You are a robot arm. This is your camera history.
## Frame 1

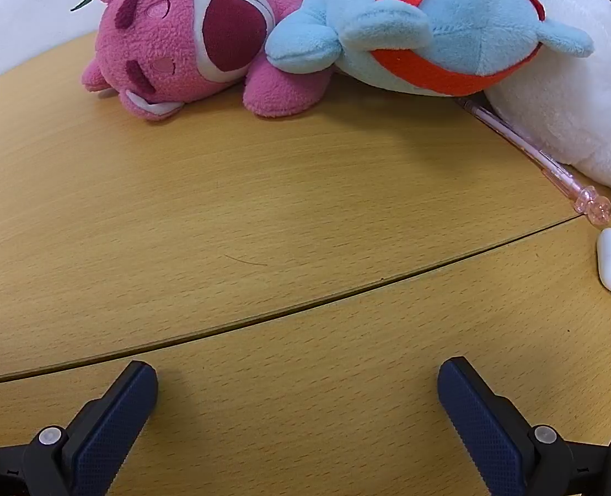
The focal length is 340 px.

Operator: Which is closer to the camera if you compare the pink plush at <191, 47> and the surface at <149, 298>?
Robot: surface at <149, 298>
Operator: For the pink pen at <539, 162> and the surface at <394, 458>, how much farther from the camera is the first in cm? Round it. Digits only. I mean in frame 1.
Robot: 9
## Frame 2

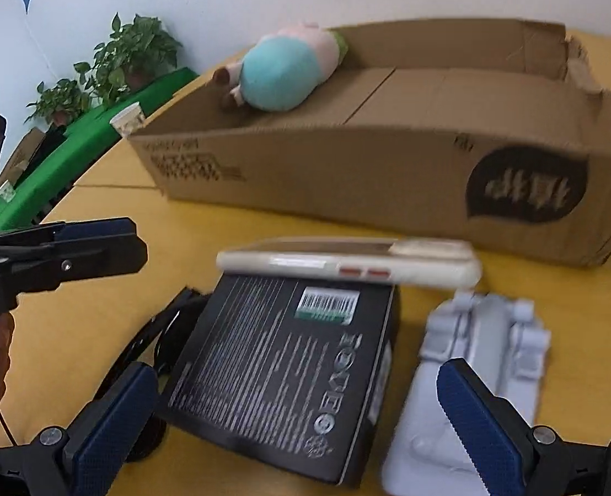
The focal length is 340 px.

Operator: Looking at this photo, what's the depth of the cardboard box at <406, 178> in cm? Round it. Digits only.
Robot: 19
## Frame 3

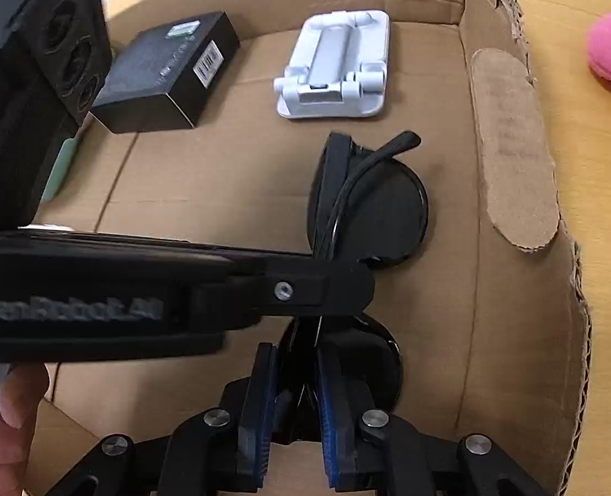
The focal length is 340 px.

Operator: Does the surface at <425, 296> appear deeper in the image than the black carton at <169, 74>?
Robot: No
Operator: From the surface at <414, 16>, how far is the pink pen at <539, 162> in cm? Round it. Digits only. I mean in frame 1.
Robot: 14
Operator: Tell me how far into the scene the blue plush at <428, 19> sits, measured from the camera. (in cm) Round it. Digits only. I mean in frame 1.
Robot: 11
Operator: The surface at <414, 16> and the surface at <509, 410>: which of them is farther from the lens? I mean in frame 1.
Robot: surface at <414, 16>
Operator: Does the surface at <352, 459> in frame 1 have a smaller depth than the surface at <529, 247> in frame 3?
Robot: No
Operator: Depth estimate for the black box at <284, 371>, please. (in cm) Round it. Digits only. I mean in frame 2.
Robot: 14
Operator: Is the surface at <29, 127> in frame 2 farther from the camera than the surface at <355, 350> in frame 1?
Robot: Yes
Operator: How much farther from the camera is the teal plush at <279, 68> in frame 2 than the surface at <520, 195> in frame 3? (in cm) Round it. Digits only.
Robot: 29
